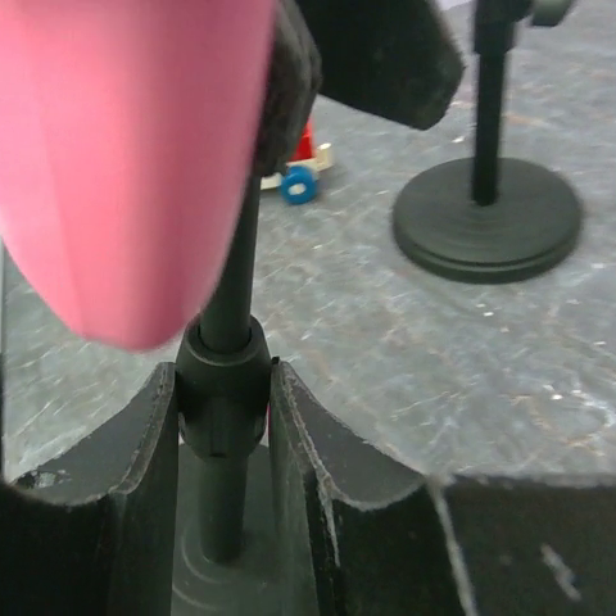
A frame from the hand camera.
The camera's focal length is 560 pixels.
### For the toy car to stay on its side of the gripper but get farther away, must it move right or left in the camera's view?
Right.

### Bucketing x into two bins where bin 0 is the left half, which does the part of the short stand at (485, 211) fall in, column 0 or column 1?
Column 1.

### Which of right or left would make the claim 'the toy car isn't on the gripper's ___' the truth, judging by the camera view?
Left.

